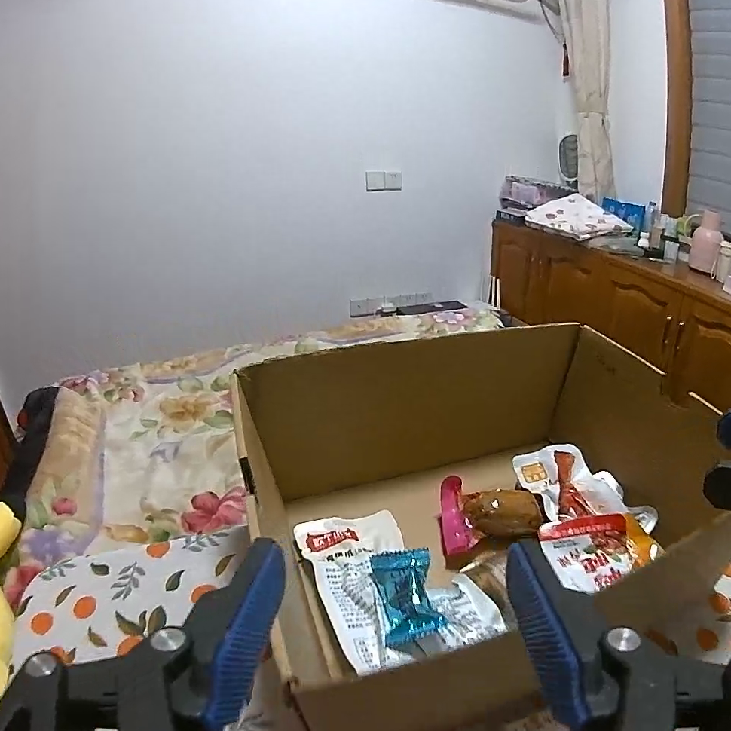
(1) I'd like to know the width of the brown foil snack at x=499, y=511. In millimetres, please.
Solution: 35
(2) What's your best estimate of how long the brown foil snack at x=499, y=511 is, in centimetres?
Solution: 5.6
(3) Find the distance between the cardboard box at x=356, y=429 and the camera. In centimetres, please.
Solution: 36.2
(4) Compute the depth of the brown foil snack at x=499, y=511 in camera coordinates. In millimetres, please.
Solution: 324
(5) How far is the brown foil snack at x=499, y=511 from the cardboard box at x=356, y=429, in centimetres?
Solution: 12.6
